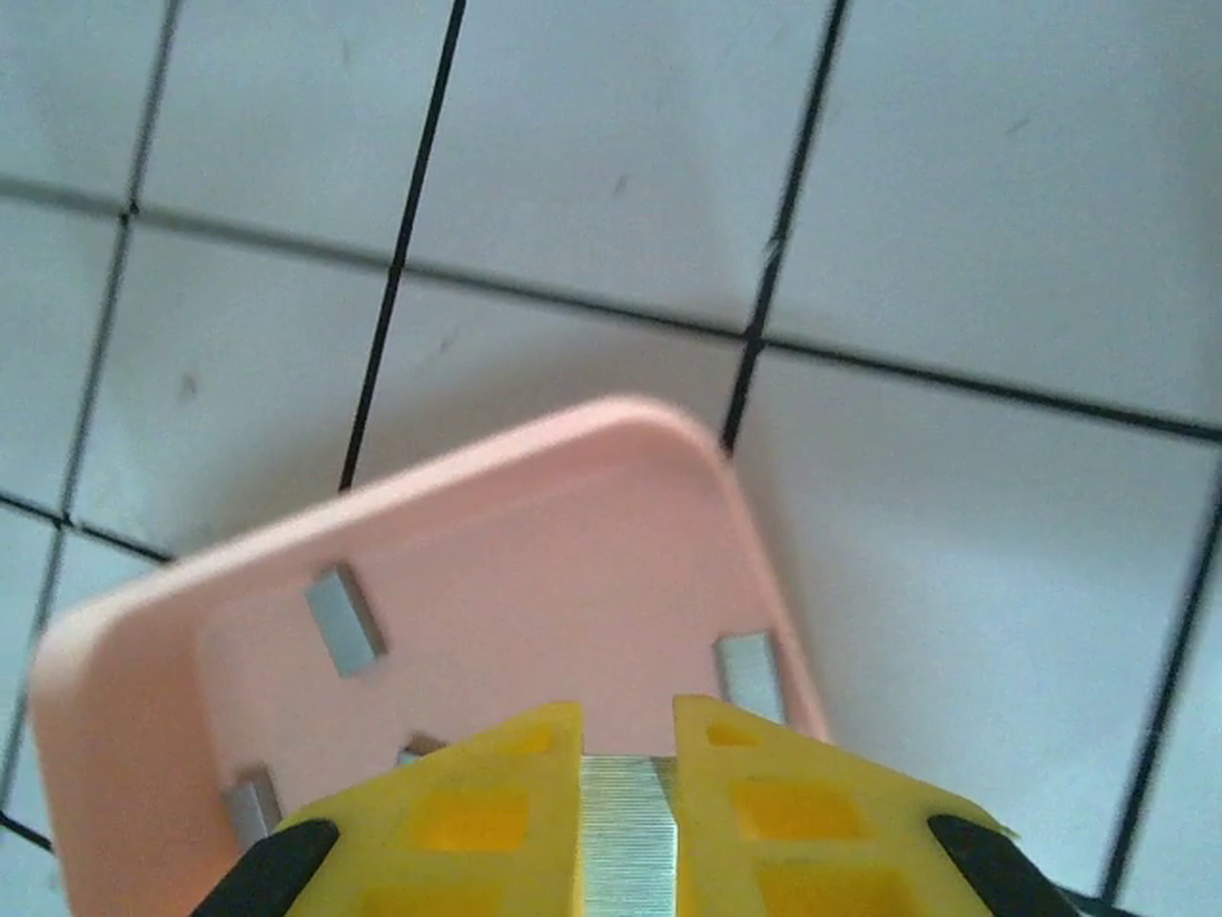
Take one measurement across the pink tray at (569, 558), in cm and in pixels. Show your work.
Actual span: about 17.8 cm
Edge pixels: (41, 755), (763, 553)
Span in pixels = sqrt((763 - 41)^2 + (755 - 553)^2) = 750 px
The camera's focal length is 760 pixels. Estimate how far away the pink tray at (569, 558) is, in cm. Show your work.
Depth = focal length * actual span / span in pixels = 760 * 17.8 / 750 = 18.0 cm
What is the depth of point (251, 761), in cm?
21.1
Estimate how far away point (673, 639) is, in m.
0.180
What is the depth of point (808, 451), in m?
0.174
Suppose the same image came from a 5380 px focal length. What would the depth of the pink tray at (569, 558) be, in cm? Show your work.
Depth = focal length * actual span / span in pixels = 5380 * 17.8 / 750 = 127.7 cm
